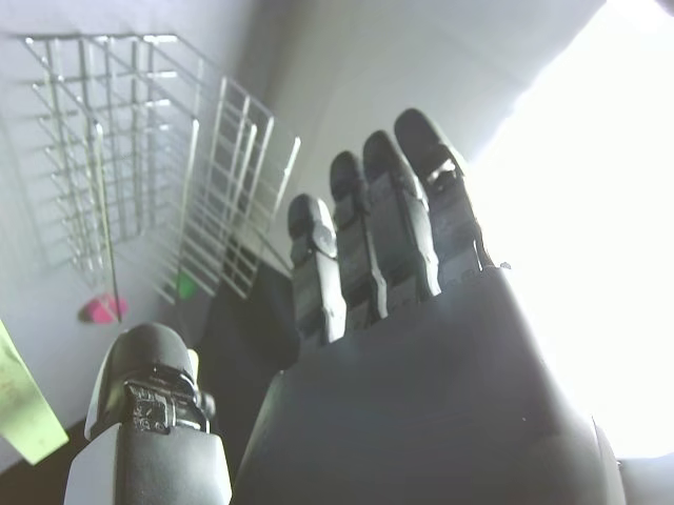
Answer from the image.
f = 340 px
Query: the spot at (x=23, y=219) vs the spot at (x=162, y=198), which is further away
Result: the spot at (x=162, y=198)
Query: Between the spot at (x=568, y=177) and the spot at (x=23, y=219), what's the distance in centimeters? Round it. Write numbers in words.
Result: fifty-one centimetres
Query: How long would a straight line from the spot at (x=162, y=198) to the spot at (x=55, y=57) be in centimeters? Round it. Write numbers in words.
Result: sixteen centimetres
Query: Is the spot at (x=568, y=177) nearer the camera than the spot at (x=126, y=84) is? Reply YES or NO.
Result: NO
Query: Is it the spot at (x=163, y=49) or the spot at (x=430, y=108) that's closer to the camera?
Result: the spot at (x=163, y=49)
